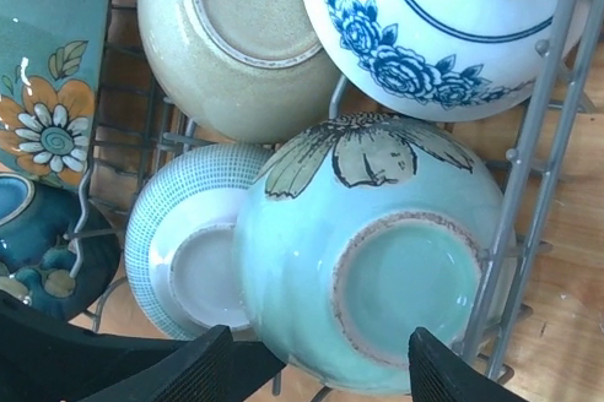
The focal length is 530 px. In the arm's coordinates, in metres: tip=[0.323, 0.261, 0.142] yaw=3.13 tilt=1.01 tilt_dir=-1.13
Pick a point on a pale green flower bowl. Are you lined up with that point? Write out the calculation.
Pale green flower bowl: at (368, 216)
Going straight down, the gripper lands at: (370, 327)
Offset right in the image ≈ 0.000 m
Offset up in the image ≈ 0.036 m
Image right, in the arm's axes = (cos(yaw), sin(yaw)) = (cos(3.13), sin(3.13)) = (-1.000, 0.012)
Image up, in the arm's axes = (-sin(yaw), cos(yaw)) = (-0.012, -1.000)
Move = offset right · image right + offset up · image up = 0.000 · (-1.000, 0.012) + 0.036 · (-0.012, -1.000) = (0.000, -0.036) m
Target = tip + move = (0.323, 0.261) + (0.000, -0.036) = (0.323, 0.225) m
Distance to move = √(0.000² + (-0.036)²) = 0.036 m
Lined up (within 0.02 m)? 0.036 ≥ 0.02, so no
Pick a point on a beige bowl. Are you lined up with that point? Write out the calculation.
Beige bowl: at (246, 71)
Going straight down, the gripper lands at: (370, 327)
Offset right in the image ≈ -0.059 m
Offset up in the image ≈ 0.096 m
Image right, in the arm's axes = (cos(yaw), sin(yaw)) = (cos(3.13), sin(3.13)) = (-1.000, 0.012)
Image up, in the arm's axes = (-sin(yaw), cos(yaw)) = (-0.012, -1.000)
Move = offset right · image right + offset up · image up = -0.059 · (-1.000, 0.012) + 0.096 · (-0.012, -1.000) = (0.058, -0.097) m
Target = tip + move = (0.323, 0.261) + (0.058, -0.097) = (0.381, 0.164) m
Distance to move = √(0.058² + (-0.097)²) = 0.113 m
Lined up (within 0.02 m)? 0.113 ≥ 0.02, so no
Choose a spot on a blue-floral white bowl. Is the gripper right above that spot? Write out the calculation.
Blue-floral white bowl: at (430, 38)
Going straight down, the gripper lands at: (370, 327)
Offset right in the image ≈ 0.018 m
Offset up in the image ≈ 0.091 m
Image right, in the arm's axes = (cos(yaw), sin(yaw)) = (cos(3.13), sin(3.13)) = (-1.000, 0.012)
Image up, in the arm's axes = (-sin(yaw), cos(yaw)) = (-0.012, -1.000)
Move = offset right · image right + offset up · image up = 0.018 · (-1.000, 0.012) + 0.091 · (-0.012, -1.000) = (-0.019, -0.091) m
Target = tip + move = (0.323, 0.261) + (-0.019, -0.091) = (0.304, 0.170) m
Distance to move = √((-0.019)² + (-0.091)²) = 0.093 m
Lined up (within 0.02 m)? 0.093 ≥ 0.02, so no
